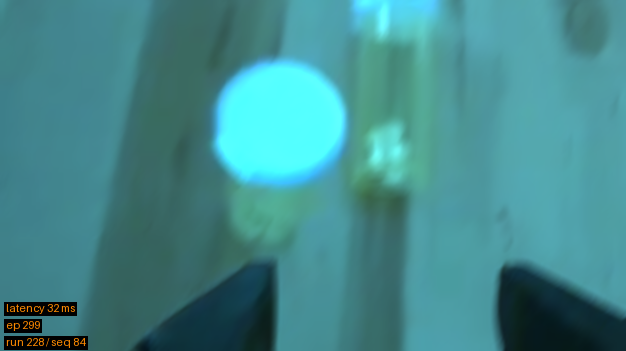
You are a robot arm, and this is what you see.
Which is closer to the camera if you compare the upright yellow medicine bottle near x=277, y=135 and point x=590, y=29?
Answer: Of the upright yellow medicine bottle near x=277, y=135 and point x=590, y=29, the camera is closer to the upright yellow medicine bottle near x=277, y=135.
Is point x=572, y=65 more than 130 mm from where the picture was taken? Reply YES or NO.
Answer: YES.
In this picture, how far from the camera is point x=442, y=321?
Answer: Point x=442, y=321 sits 186 mm from the camera.
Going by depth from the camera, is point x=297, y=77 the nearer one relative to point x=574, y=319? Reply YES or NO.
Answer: NO.
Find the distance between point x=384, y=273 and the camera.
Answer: Point x=384, y=273 lies at roughly 189 mm from the camera.
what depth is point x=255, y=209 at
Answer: The distance from the camera to point x=255, y=209 is 191 mm.
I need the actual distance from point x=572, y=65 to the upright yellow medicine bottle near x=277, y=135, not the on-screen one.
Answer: distance from point x=572, y=65 to the upright yellow medicine bottle near x=277, y=135 is roughly 139 mm
